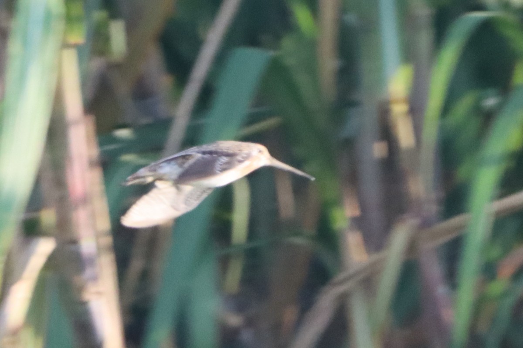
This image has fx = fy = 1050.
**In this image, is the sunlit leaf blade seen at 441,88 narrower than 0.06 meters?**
yes

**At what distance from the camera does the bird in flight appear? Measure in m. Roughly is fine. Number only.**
1.3

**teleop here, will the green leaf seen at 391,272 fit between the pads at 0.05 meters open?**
yes

